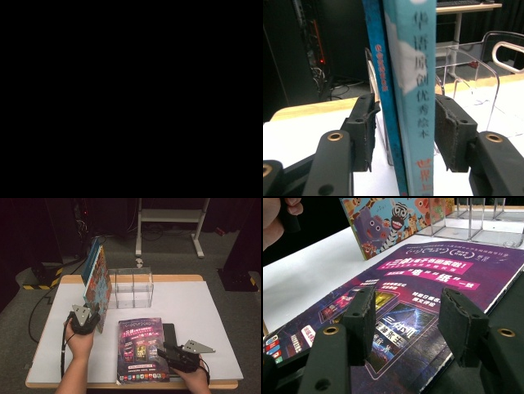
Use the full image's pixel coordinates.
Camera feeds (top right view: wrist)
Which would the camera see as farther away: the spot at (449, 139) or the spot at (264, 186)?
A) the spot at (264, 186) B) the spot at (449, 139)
B
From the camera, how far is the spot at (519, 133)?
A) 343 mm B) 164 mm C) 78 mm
A
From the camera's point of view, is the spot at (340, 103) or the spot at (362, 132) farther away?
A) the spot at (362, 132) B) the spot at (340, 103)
B
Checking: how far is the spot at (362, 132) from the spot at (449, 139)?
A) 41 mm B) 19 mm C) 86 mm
A
